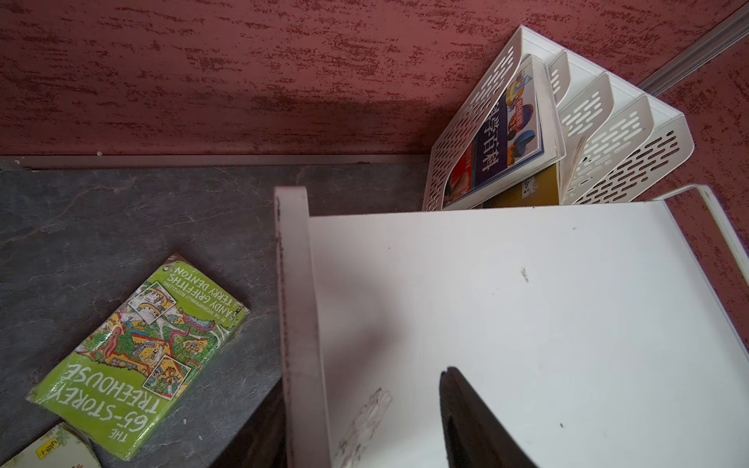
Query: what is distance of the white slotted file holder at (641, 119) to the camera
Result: 42.2 centimetres
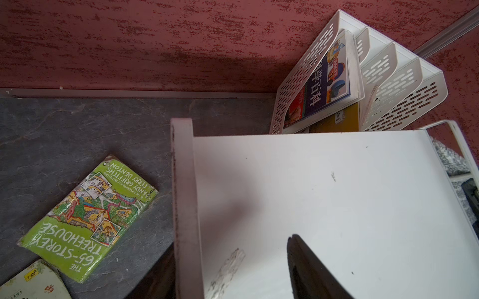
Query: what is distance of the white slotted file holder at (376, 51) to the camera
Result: 42.7 centimetres
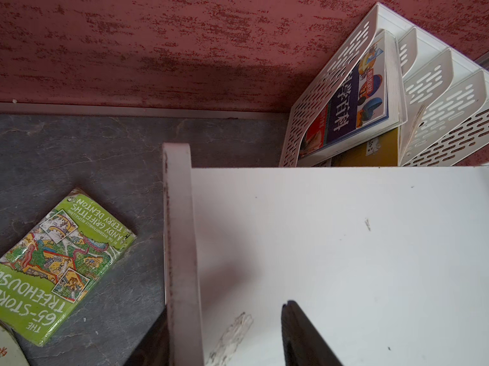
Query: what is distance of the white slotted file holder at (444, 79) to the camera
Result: 38.3 centimetres
